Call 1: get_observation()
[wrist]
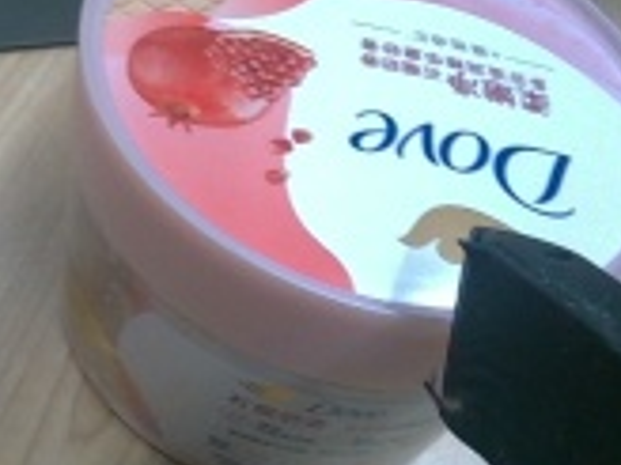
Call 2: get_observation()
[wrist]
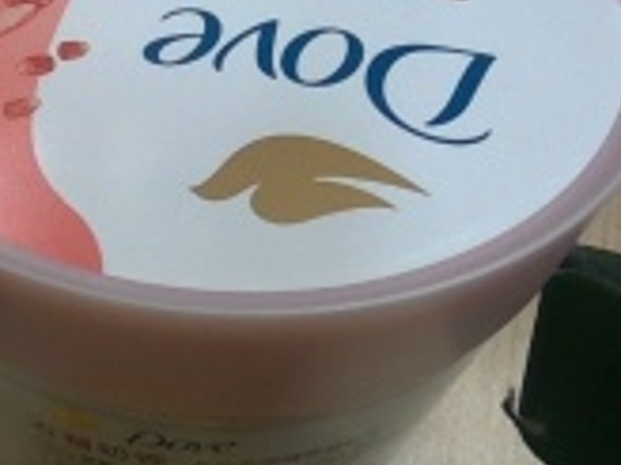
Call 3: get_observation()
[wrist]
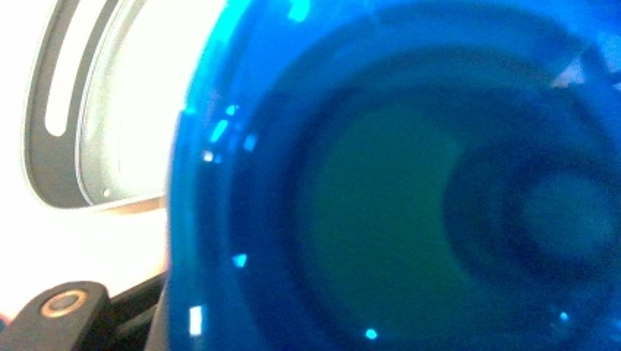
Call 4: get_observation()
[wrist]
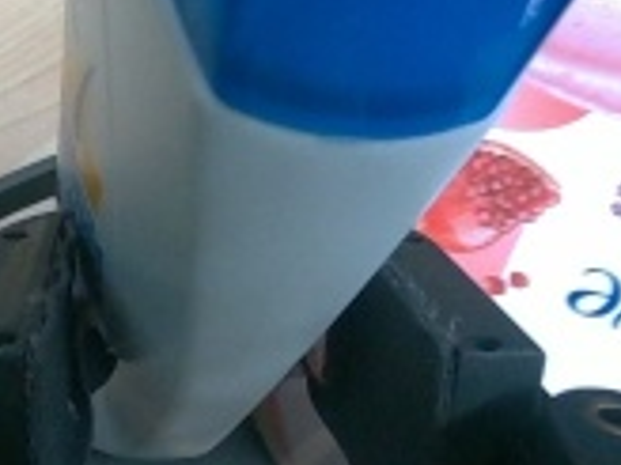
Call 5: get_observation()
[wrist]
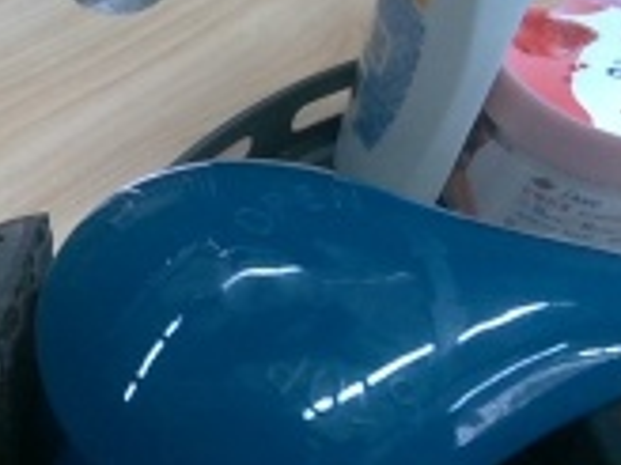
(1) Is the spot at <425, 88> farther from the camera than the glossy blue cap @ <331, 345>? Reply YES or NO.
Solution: YES.
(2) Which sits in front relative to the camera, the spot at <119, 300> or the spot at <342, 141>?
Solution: spot at <119, 300>
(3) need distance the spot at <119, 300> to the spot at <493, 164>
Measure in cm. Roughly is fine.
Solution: 25
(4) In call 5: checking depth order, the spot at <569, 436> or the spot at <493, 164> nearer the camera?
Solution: spot at <569, 436>
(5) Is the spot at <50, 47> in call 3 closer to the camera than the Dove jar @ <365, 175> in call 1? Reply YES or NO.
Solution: NO.
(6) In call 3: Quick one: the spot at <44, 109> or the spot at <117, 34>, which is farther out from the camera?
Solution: spot at <117, 34>
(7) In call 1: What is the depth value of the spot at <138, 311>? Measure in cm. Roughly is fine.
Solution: 13
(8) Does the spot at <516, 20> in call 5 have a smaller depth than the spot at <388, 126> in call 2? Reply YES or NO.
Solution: NO.
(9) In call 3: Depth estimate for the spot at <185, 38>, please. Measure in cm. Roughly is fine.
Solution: 20
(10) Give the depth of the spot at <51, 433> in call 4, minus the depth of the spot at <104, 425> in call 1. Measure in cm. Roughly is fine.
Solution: -8
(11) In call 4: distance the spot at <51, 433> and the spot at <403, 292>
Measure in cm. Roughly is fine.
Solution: 4
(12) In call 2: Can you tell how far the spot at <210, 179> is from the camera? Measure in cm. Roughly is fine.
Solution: 7
